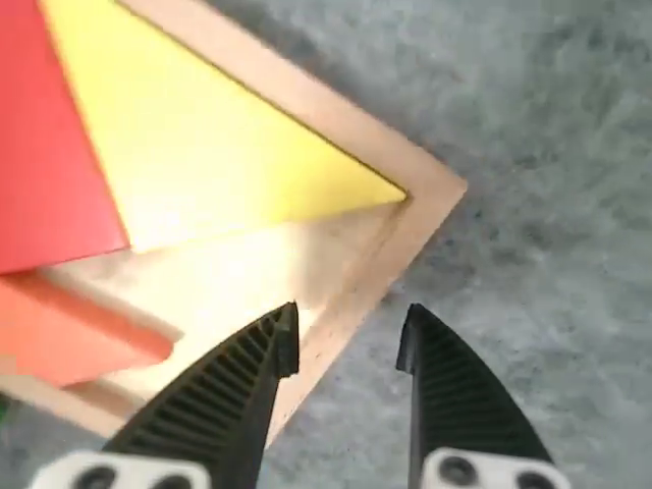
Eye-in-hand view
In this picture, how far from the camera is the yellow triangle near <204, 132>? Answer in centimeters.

About 11.0 cm.

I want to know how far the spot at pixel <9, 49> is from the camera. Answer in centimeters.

Roughly 10.4 cm from the viewpoint.

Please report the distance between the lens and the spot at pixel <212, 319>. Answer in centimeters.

About 13.6 cm.

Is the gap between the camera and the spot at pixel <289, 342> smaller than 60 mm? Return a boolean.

false

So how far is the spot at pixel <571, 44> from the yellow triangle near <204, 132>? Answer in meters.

Around 0.088 m, point to point.

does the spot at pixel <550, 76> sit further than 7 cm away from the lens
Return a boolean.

true

